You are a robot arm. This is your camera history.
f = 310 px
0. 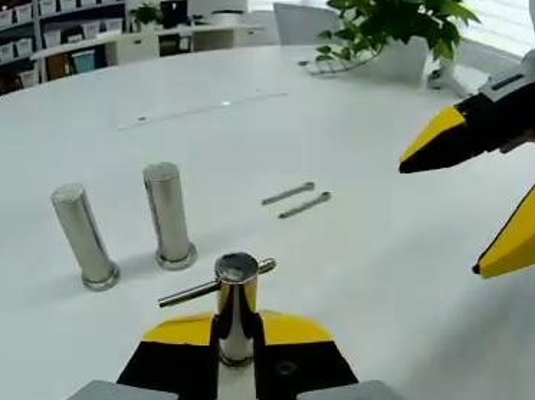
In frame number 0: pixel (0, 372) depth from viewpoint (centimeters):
10
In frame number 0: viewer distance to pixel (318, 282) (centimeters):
18
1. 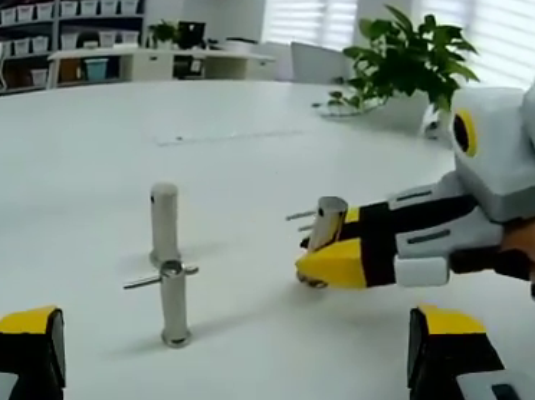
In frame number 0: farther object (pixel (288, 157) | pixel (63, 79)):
pixel (63, 79)
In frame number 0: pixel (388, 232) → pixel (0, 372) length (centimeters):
27
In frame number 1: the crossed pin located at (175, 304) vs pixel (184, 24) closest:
crossed pin located at (175, 304)
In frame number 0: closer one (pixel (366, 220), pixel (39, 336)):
pixel (39, 336)
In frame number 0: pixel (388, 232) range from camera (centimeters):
22
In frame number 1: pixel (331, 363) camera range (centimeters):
17
